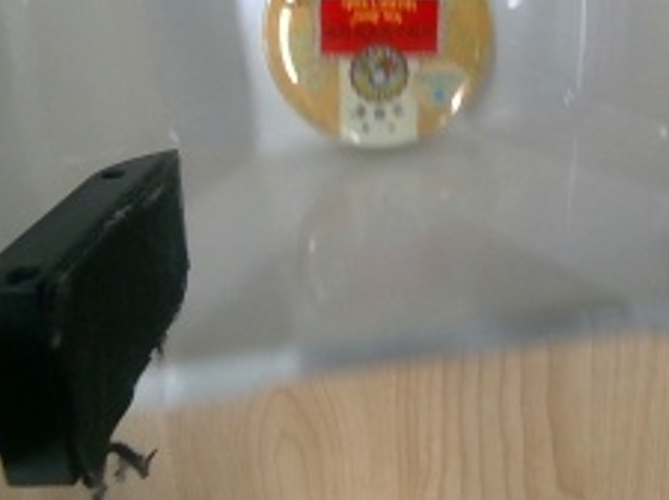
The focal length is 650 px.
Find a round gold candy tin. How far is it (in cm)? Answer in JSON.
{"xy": [376, 10], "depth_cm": 20.5}
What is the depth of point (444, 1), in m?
0.21
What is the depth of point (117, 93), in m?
0.22
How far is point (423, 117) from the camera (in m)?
0.22
